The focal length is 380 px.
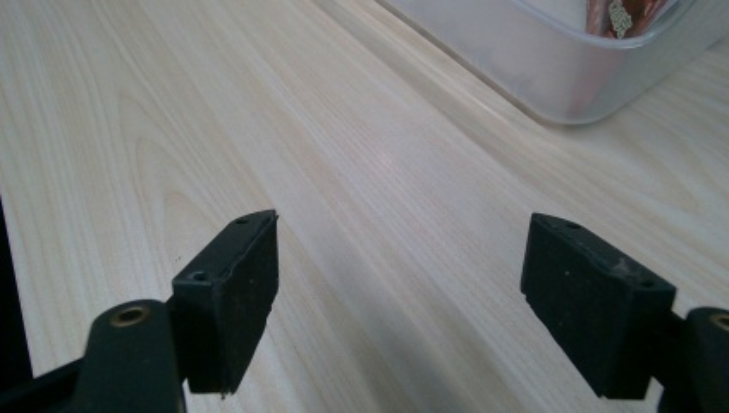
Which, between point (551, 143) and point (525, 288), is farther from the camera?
point (551, 143)

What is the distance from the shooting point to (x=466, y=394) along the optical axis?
0.393 feet

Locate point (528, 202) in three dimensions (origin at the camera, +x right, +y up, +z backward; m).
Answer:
(0.067, 0.002, -0.153)

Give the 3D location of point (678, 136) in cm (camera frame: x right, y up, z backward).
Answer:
(13.8, 3.0, -16.2)

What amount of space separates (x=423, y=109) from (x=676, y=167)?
110 millimetres

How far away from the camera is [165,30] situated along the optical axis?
241 millimetres

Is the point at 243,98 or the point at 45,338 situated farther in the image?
the point at 243,98

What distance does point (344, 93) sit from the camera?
0.20 m

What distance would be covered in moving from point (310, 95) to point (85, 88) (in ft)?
0.45

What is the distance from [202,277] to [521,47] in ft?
0.47

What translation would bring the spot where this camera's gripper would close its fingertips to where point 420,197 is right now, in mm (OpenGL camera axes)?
(15, 11, -47)

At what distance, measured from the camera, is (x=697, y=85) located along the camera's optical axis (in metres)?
0.18

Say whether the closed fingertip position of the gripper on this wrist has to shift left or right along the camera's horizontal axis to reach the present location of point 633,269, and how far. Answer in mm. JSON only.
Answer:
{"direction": "right", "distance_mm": 41}

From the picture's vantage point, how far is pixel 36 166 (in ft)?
0.62

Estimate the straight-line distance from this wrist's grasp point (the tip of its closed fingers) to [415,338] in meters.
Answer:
0.04

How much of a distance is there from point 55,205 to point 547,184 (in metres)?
0.22

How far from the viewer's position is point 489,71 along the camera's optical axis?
17.7 centimetres

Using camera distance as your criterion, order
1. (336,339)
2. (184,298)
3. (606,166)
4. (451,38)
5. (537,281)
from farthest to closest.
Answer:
(451,38) > (606,166) > (336,339) > (537,281) > (184,298)

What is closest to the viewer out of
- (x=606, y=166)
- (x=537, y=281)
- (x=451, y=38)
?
(x=537, y=281)

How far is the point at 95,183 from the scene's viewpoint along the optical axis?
18.0cm

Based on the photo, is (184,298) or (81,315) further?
(81,315)

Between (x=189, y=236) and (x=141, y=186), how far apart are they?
4.2cm

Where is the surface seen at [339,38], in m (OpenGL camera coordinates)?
(-0.014, 0.098, -0.218)

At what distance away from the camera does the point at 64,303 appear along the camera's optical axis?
0.15 metres

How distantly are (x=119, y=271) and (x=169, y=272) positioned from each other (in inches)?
0.88

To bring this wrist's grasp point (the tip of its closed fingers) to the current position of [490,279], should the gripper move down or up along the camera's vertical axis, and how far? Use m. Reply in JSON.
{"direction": "down", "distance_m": 0.020}

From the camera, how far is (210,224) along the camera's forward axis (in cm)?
16.2
